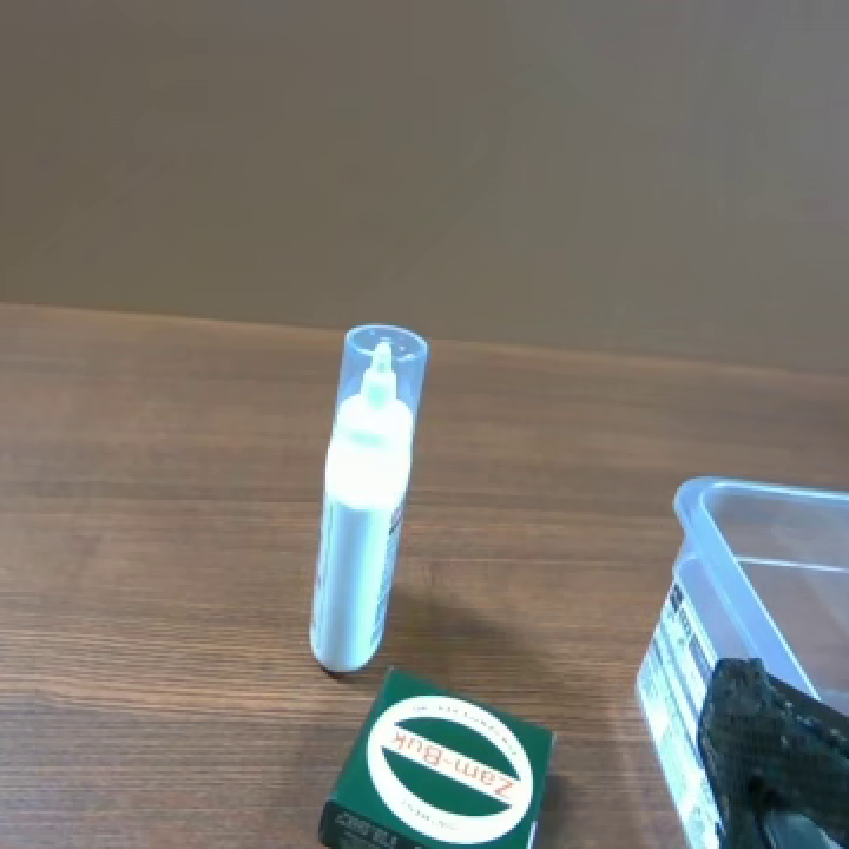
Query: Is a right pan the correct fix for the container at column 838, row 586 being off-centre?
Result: yes
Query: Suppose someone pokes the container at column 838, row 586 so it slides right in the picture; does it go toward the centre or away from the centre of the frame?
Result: away from the centre
